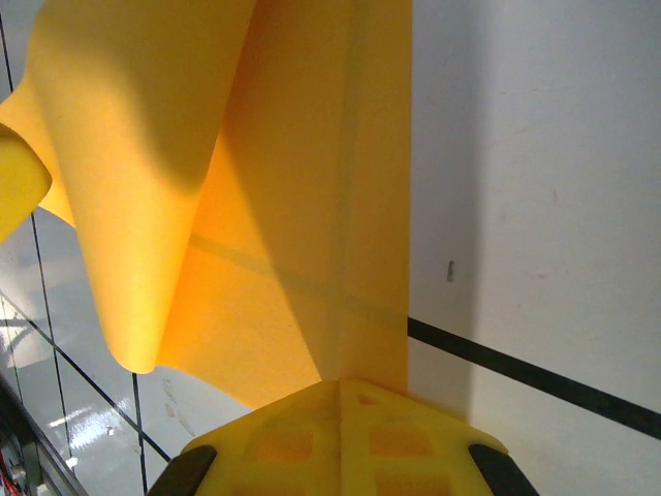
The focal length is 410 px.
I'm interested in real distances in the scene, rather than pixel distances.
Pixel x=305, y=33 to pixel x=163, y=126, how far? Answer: That's roughly 1.3 in.
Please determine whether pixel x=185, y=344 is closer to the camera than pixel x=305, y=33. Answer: No.
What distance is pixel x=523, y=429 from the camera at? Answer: Roughly 2.7 in.
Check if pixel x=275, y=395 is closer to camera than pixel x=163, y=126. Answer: No.
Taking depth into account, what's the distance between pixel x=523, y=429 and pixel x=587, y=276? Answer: 1.2 in
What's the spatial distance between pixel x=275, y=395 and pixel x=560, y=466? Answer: Roughly 2.7 in.
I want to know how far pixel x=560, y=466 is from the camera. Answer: Looks like 2.6 in.
